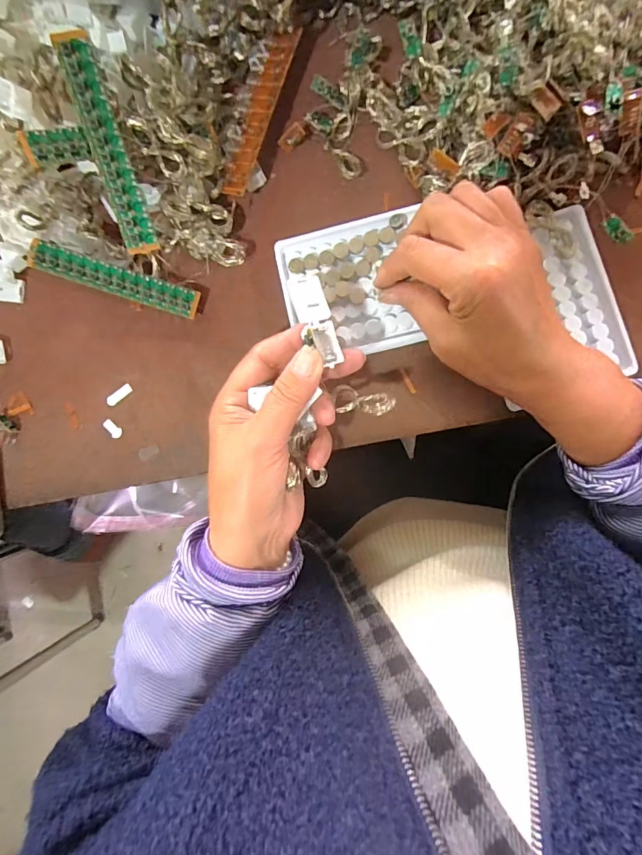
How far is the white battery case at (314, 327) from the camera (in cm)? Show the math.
Edges: (301, 275), (330, 368)
True span ~ 5.9 cm
Span in pixels = sqrt((330 - 301)**2 + (368 - 275)**2) = 97 px
Focal length ~ 400 px
Distance = focal length * true span / span in pixels = 400 * 5.9 / 97 = 24.3 cm
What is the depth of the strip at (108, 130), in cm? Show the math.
Edges: (67, 31), (147, 254)
True span ~ 15.9 cm
Span in pixels = sqrt((147 - 67)**2 + (254 - 31)**2) = 237 px
Distance = focal length * true span / span in pixels = 400 * 15.9 / 237 = 26.8 cm
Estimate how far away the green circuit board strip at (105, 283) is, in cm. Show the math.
Edges: (29, 253), (198, 307)
True span ~ 13.7 cm
Span in pixels = sqrt((198 - 29)**2 + (307 - 253)**2) = 177 px
Distance = focal length * true span / span in pixels = 400 * 13.7 / 177 = 31.0 cm
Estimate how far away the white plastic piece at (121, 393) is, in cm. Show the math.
Edges: (107, 404), (131, 386)
True span ~ 2.5 cm
Span in pixels = sqrt((131 - 107)**2 + (404 - 386)**2) = 30 px
Distance = focal length * true span / span in pixels = 400 * 2.5 / 30 = 33.3 cm
